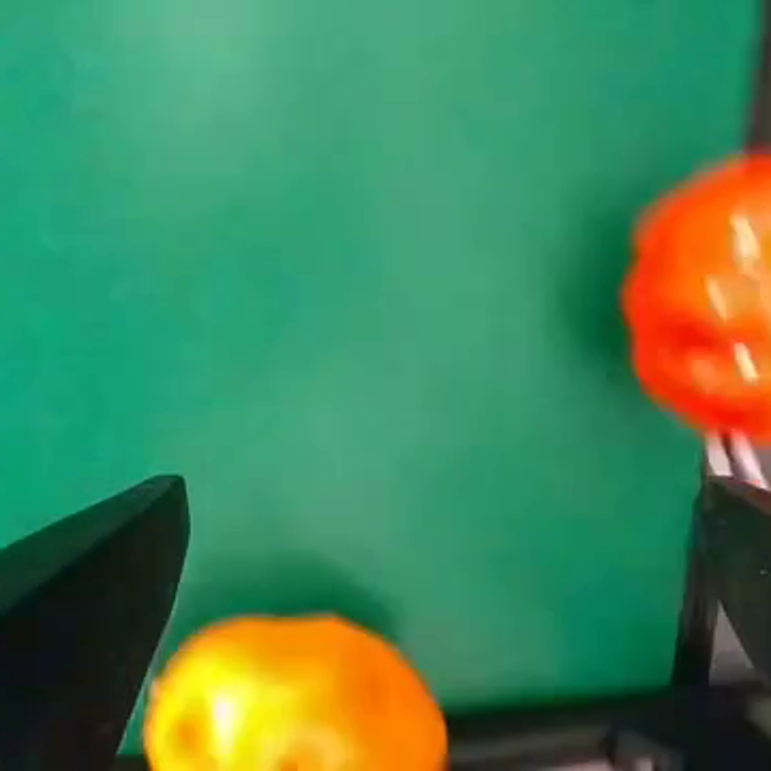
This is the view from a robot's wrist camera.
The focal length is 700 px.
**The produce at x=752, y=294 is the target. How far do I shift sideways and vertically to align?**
Right 0.089 metres / up 0.016 metres.

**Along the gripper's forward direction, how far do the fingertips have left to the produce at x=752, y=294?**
0.090 metres.

